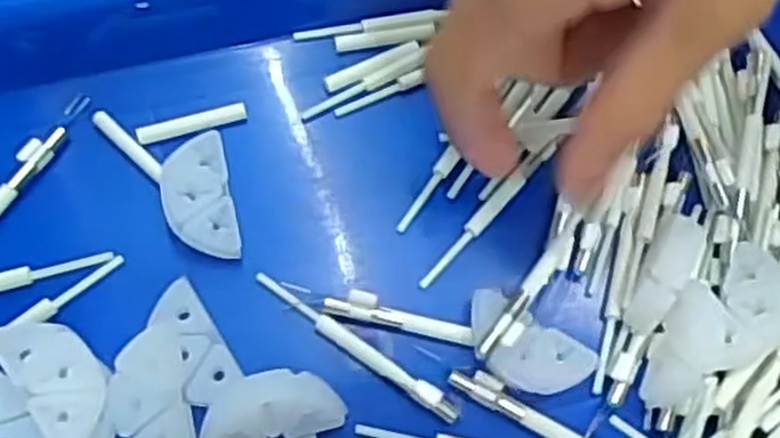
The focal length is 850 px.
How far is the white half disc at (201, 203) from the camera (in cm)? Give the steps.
Endpoints: (201, 134), (226, 260)
True span ≈ 3.8 cm
Span in the image = √((226 - 201)² + (260 - 134)²) = 128 px
Distance from the camera = focal length × true span / span in the image = 850 × 3.8 / 128 = 25.2 cm
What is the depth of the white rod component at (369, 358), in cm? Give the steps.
Endpoints: (257, 281), (458, 417)
True span ≈ 6.9 cm
Span in the image = √((458 - 257)² + (417 - 281)²) = 243 px
Distance from the camera = focal length × true span / span in the image = 850 × 6.9 / 243 = 24.1 cm
